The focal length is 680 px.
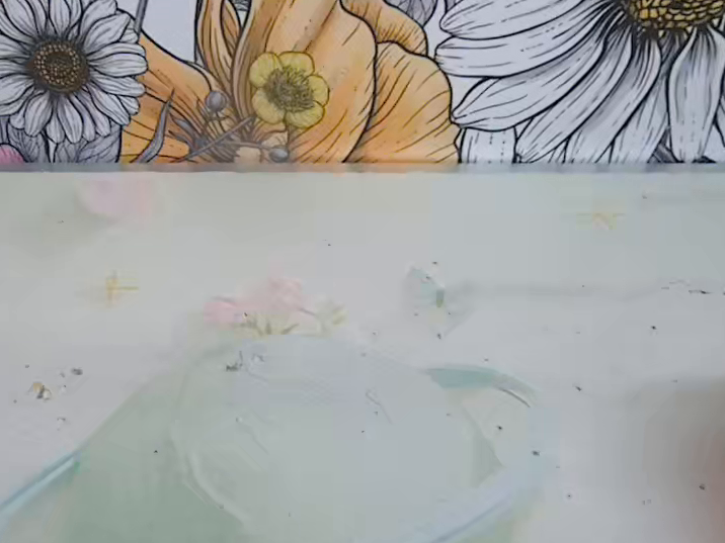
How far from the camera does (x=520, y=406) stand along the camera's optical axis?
36.0 centimetres

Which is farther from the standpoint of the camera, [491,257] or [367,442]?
[491,257]

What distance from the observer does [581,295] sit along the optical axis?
430mm

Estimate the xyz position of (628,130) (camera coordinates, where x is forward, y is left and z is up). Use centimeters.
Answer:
(56.6, -20.3, 10.3)

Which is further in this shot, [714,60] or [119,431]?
[714,60]

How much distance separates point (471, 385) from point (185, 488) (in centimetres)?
15.5

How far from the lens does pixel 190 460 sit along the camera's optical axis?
312 mm

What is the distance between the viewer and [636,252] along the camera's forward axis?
47.0 centimetres

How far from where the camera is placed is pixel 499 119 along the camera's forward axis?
0.547 meters

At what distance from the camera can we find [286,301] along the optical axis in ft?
1.325

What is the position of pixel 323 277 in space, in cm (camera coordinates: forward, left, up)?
(42.2, 2.7, -0.4)

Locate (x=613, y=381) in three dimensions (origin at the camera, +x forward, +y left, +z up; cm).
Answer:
(38.0, -13.0, -5.5)

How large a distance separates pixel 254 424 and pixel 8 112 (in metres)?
0.329

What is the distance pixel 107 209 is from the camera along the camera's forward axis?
45.4 centimetres

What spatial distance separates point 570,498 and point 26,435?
0.257 metres

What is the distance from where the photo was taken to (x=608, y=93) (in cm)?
54.4

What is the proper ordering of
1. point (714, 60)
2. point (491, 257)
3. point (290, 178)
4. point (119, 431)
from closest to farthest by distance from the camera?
point (119, 431), point (491, 257), point (290, 178), point (714, 60)

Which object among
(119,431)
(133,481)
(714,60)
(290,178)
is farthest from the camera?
(714,60)

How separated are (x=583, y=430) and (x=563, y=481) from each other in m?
0.035

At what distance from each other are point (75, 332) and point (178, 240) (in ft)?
0.312

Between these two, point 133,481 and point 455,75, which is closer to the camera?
point 133,481

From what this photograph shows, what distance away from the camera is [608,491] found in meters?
0.326

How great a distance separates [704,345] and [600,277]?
67 millimetres
